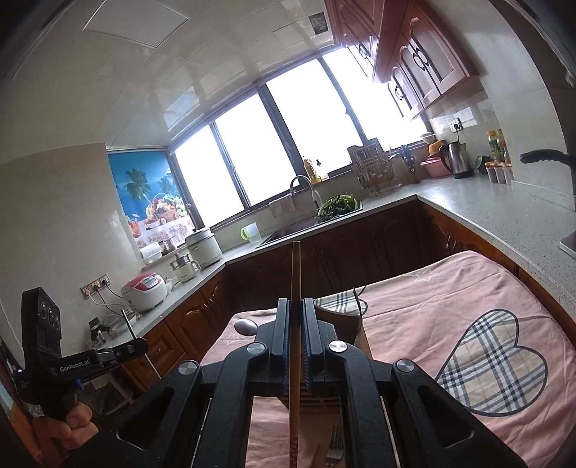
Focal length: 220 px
how about the point at (183, 221), is it farther than 1 metre from the camera
Format: JSON Answer: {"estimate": true}
For this image, determine the depth of the point at (421, 138). In meters, please. Format: JSON Answer: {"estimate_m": 1.48}
Give me the depth of the point at (434, 181). In meters, please. Format: JSON Answer: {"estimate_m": 1.22}
What's the length of the vector from the point at (233, 336) to the point at (185, 99)? In meters, please. Format: JSON Answer: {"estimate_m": 2.03}
